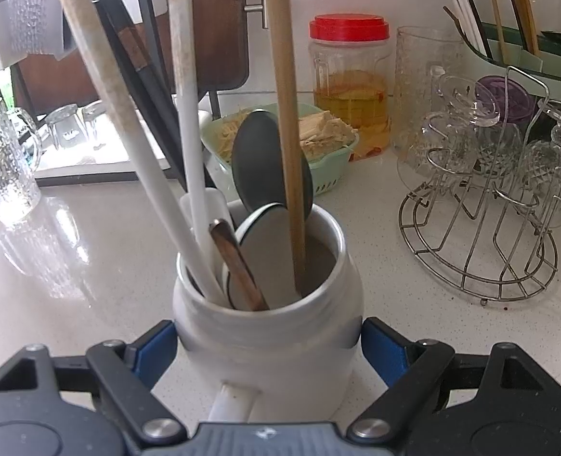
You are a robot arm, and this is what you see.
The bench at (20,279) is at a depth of 12 inches.
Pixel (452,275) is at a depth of 11 inches.
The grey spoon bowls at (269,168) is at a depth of 5 inches.
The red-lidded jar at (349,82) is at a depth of 14 inches.
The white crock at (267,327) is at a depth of 4 inches.
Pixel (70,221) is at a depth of 14 inches.
